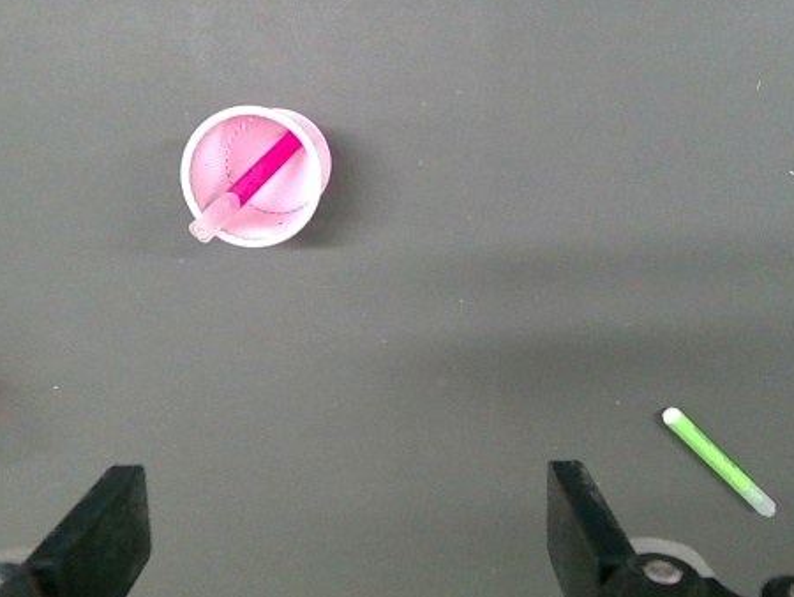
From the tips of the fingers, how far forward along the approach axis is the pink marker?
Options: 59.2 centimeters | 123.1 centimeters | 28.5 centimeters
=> 28.5 centimeters
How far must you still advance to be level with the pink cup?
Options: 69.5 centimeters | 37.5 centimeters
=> 37.5 centimeters
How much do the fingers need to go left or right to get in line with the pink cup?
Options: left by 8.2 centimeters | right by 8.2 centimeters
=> left by 8.2 centimeters
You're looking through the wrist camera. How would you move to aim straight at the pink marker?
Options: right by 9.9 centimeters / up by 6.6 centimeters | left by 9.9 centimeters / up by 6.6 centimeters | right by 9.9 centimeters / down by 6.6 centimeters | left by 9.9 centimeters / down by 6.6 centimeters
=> left by 9.9 centimeters / up by 6.6 centimeters
